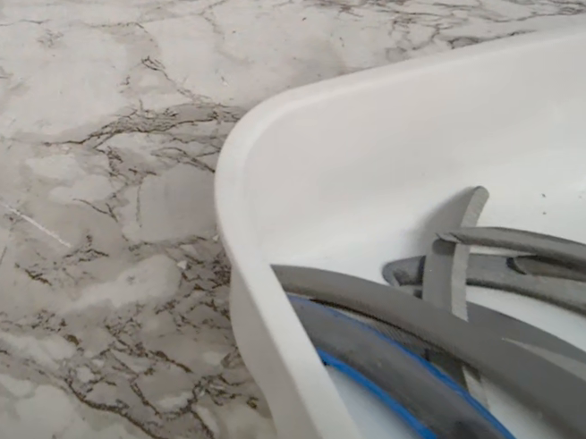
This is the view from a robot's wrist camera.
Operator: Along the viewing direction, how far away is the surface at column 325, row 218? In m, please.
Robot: It's roughly 0.255m from the lens.
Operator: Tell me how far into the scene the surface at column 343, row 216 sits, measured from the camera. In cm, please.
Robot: Looks like 26.0cm.
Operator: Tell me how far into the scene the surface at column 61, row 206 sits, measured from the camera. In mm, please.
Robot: That's 242mm.
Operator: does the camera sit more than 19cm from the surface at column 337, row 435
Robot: No
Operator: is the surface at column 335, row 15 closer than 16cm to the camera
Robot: No
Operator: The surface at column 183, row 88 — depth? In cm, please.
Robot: The depth is 30.6cm.
